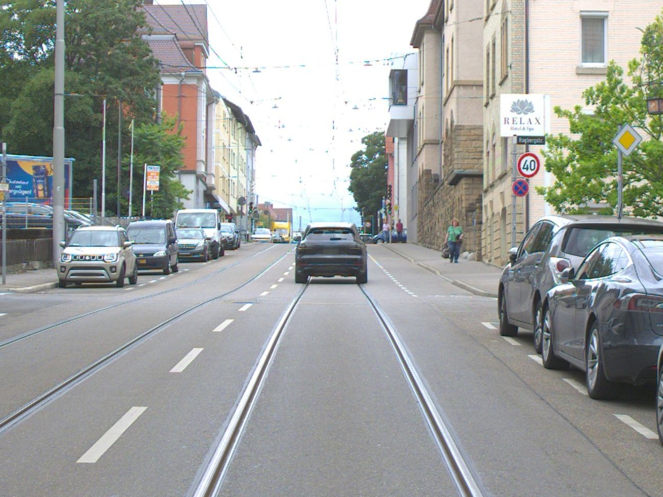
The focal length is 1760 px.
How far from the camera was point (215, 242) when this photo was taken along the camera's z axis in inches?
2879

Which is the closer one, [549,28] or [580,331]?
[580,331]

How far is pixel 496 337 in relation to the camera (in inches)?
887

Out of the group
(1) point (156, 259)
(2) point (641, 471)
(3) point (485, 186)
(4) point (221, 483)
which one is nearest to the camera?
(4) point (221, 483)

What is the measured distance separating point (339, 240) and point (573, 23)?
46.1 ft

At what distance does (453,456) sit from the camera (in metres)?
11.2

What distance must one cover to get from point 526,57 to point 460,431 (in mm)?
45657

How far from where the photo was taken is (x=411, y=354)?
1907cm

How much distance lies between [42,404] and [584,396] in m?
4.71

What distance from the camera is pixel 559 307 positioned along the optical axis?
1817 centimetres

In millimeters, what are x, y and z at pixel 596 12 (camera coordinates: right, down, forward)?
(8589, -7633, 56926)

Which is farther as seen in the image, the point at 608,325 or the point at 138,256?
the point at 138,256

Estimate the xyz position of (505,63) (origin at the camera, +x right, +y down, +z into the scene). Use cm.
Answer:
(659, -696, 6652)

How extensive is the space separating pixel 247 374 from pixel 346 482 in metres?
6.74

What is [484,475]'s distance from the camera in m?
10.4

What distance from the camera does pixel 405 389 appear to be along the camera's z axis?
15376mm

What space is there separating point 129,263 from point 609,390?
3027 centimetres

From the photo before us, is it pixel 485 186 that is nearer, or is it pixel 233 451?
pixel 233 451

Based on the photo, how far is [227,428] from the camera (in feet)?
41.2

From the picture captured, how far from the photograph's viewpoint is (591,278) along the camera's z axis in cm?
1715

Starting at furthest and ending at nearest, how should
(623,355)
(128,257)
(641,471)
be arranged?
(128,257)
(623,355)
(641,471)

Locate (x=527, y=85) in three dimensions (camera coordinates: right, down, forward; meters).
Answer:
(6.35, -5.26, 56.87)

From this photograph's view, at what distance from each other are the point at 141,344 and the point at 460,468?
985 centimetres
